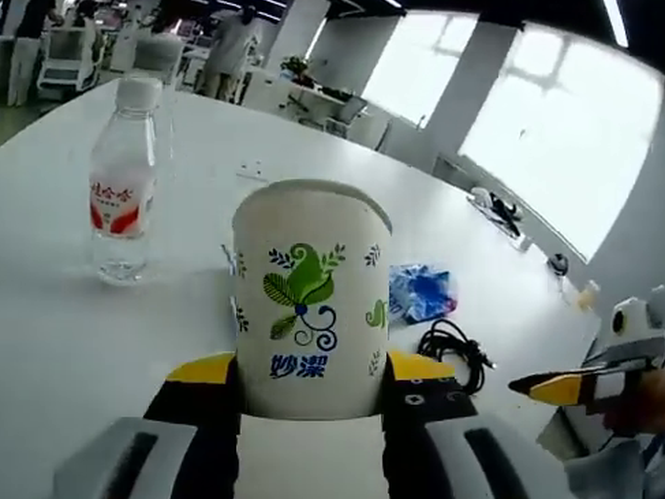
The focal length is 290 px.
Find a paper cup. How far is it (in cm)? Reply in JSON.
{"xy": [312, 238], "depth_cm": 9.3}
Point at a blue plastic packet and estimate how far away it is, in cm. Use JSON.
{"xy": [421, 295], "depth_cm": 40.0}
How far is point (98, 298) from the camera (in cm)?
19.7
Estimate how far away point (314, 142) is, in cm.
93.1
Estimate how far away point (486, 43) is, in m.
2.372
